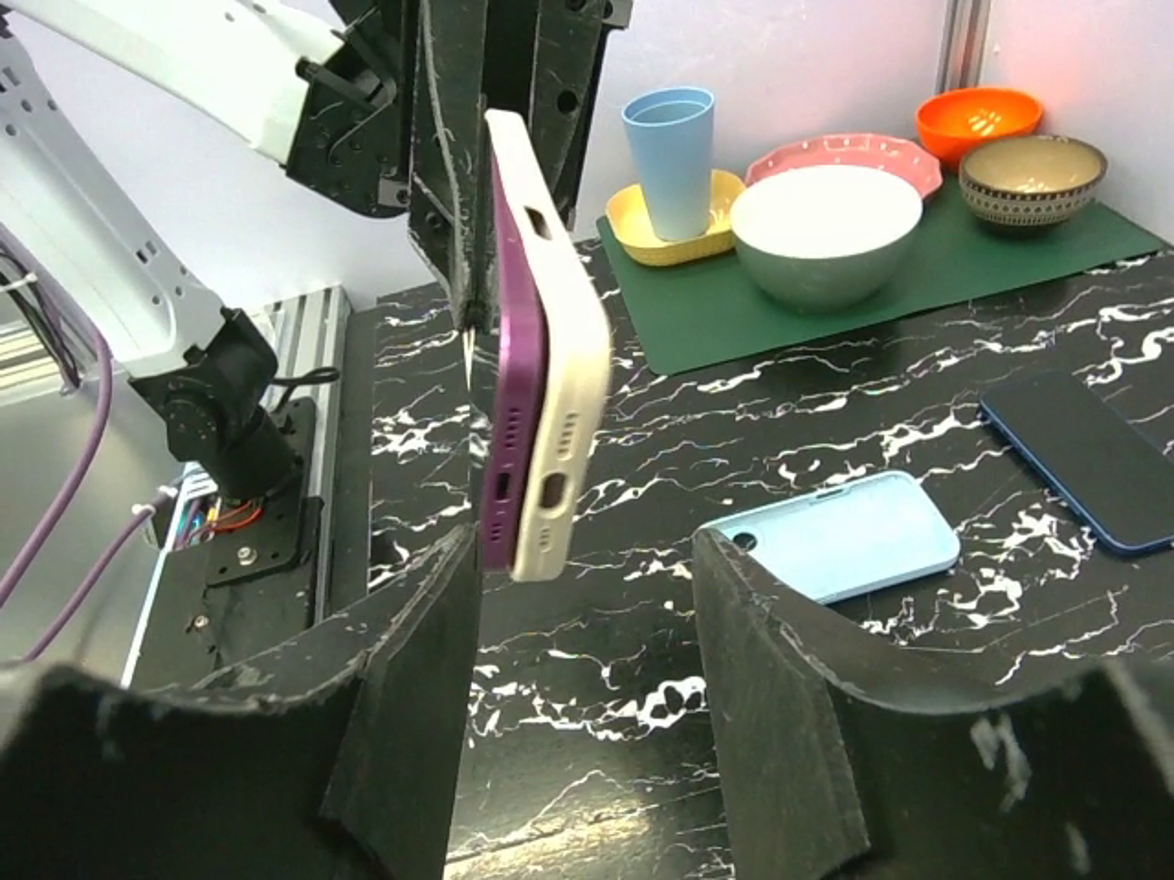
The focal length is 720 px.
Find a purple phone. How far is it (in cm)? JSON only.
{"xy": [523, 319], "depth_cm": 13.7}
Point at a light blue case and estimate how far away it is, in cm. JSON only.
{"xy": [863, 536], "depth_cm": 45.2}
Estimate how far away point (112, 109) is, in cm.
66.5
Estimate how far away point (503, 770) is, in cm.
39.3
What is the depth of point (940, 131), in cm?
74.0
